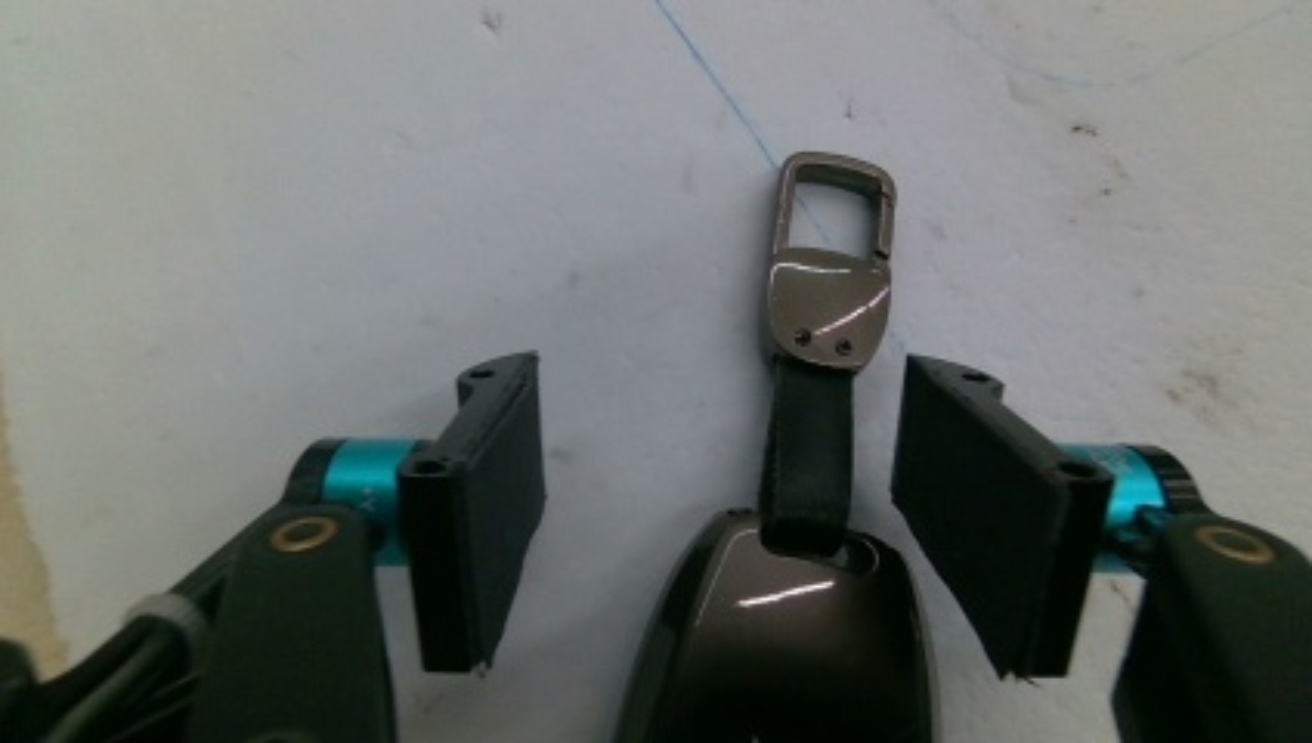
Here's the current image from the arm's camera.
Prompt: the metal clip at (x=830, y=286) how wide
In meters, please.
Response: Roughly 0.021 meters

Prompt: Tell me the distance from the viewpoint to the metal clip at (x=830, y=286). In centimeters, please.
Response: Roughly 11.1 centimeters

